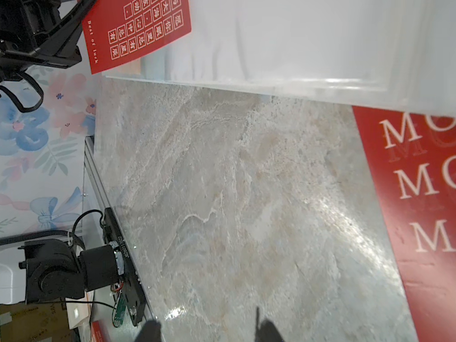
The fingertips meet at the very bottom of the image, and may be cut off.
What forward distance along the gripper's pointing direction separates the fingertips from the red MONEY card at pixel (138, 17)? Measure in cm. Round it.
24 cm
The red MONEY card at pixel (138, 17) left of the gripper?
Yep
